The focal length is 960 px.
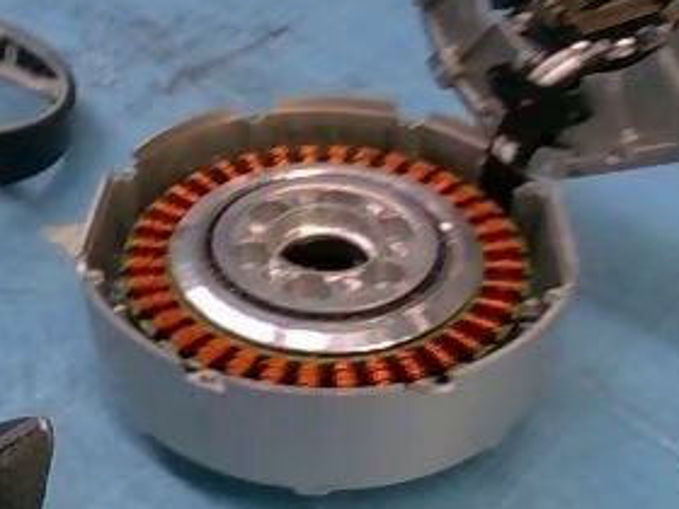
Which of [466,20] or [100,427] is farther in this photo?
[466,20]

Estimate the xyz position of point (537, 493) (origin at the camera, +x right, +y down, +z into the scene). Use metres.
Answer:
(0.037, 0.045, 0.178)

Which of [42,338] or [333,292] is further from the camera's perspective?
[42,338]

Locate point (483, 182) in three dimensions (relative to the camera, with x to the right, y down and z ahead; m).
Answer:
(0.030, -0.014, 0.209)

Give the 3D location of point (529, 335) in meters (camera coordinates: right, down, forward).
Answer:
(0.033, 0.014, 0.168)

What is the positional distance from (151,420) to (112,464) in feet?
0.05

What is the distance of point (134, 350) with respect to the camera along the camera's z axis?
164mm

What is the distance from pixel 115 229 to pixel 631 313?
0.376 ft

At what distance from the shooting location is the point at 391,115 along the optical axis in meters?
0.22

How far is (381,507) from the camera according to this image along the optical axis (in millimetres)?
173

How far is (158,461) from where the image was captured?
17.9cm

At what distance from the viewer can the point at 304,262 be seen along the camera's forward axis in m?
0.19

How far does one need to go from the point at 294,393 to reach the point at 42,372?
0.07m

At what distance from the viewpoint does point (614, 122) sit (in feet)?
0.61

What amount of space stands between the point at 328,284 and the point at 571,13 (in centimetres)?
7.0

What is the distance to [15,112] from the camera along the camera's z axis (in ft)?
0.91

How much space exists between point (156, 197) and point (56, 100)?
3.10 inches

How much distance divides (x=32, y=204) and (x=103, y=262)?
68 millimetres

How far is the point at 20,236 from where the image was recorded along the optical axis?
0.771 feet

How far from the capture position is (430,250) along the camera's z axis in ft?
0.62

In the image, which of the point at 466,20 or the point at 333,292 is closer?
the point at 333,292
